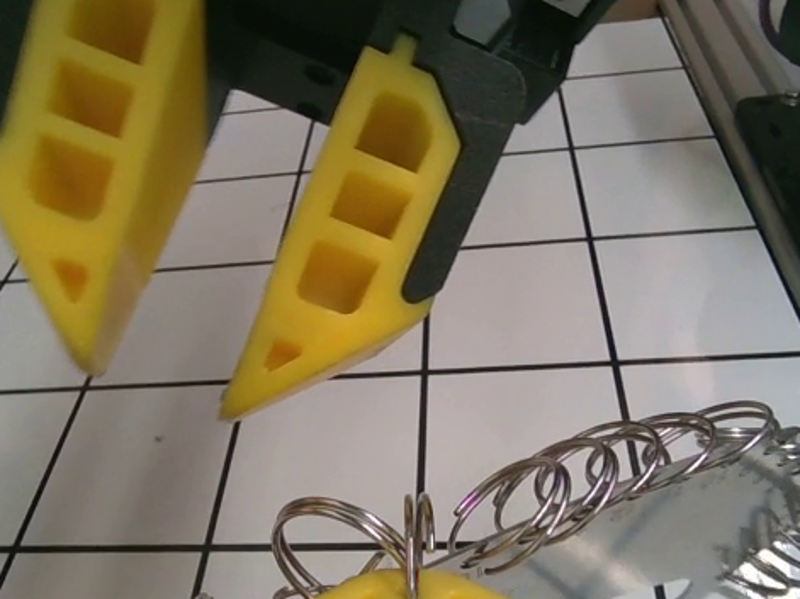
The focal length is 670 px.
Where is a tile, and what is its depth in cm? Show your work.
Pixel: (702, 294)
Edge pixels: (609, 302), (783, 289)
Span in pixels = sqrt((783 - 609)**2 + (302 - 289)**2) = 174 px
Physical span ~ 9.5 cm
Depth = focal length * physical span / span in pixels = 670 * 9.5 / 174 = 36.6 cm
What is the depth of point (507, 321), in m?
0.381
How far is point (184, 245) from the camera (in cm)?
46.9
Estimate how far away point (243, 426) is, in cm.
35.8
